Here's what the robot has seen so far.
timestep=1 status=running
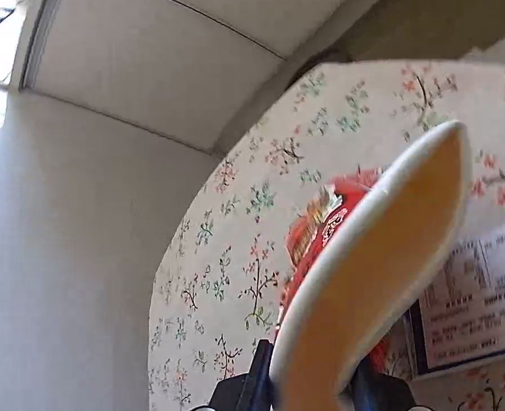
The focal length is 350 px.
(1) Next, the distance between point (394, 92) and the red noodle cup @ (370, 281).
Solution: approx. 7.8 inches
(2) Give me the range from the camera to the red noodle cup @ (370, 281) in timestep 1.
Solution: approx. 3.4 inches
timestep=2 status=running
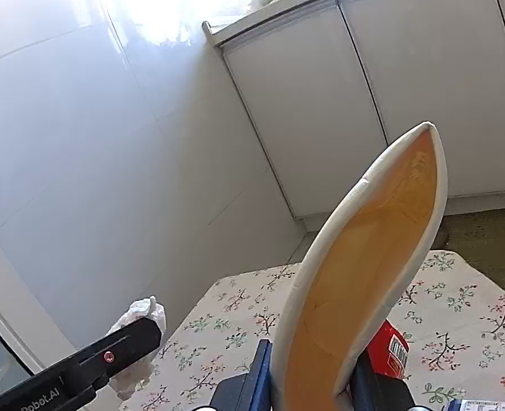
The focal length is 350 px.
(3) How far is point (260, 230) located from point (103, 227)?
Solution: approx. 20.5 inches
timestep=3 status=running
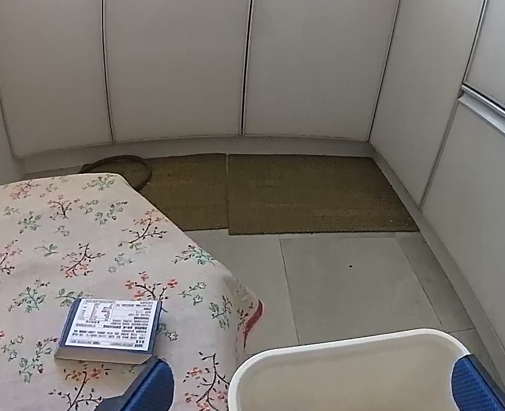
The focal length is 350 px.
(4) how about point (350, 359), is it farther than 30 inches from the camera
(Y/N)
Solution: N
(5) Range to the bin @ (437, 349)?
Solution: approx. 10.7 inches
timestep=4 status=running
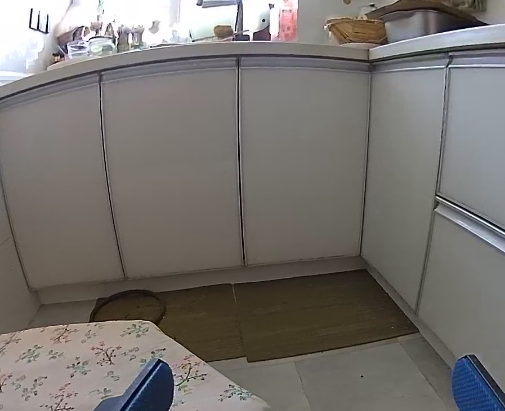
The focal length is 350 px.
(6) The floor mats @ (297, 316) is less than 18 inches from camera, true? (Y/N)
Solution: N
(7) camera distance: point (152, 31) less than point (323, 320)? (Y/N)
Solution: N
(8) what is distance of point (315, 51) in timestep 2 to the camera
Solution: approx. 34.8 inches
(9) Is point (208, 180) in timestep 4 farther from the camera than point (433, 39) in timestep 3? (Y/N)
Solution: Y
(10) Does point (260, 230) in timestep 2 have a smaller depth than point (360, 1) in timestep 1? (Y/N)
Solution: N
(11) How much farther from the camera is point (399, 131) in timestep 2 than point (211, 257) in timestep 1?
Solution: 19.9 inches
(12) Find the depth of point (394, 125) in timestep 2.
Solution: approx. 34.6 inches
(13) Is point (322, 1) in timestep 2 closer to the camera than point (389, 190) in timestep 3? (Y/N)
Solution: Y
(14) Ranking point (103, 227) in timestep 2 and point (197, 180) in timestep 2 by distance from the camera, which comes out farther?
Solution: point (197, 180) in timestep 2
